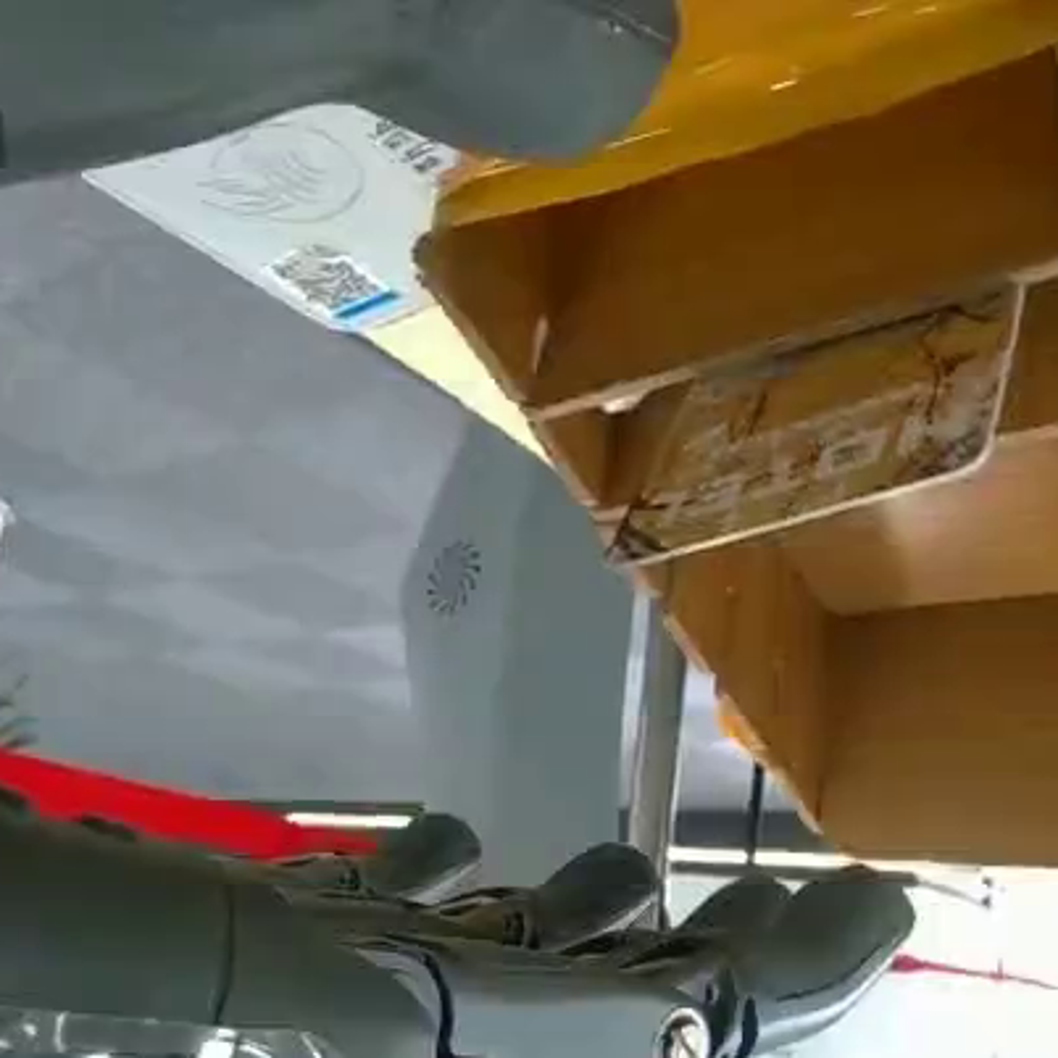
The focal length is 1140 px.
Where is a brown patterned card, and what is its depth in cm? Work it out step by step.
Position in the image: (856, 419)
Edges: (643, 485), (1008, 374)
Span in the image = sqrt((1008 - 643)^2 + (485 - 374)^2) = 382 px
Physical span ≈ 5.2 cm
Distance = focal length * physical span / span in the image = 1140 * 5.2 / 382 = 15.5 cm
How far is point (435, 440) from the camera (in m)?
2.145
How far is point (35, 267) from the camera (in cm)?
170.2
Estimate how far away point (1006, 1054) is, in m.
5.391
